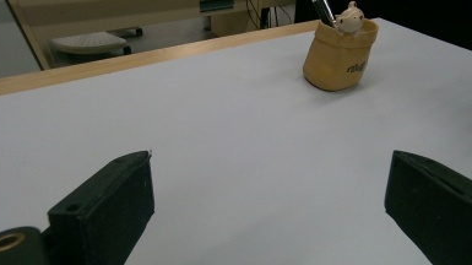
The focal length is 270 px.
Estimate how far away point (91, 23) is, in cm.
122.6
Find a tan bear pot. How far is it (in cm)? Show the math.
Position in the image: (336, 61)
Opposite edges: (311, 42), (367, 62)
Size in the image = √((367 - 311)² + (62 - 42)²) = 59 px
Actual size ≈ 7.6 cm
Distance from the camera = focal length × actual size / size in the image = 270 × 7.6 / 59 = 34.8 cm
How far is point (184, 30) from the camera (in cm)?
213.0
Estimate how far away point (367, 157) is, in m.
0.27
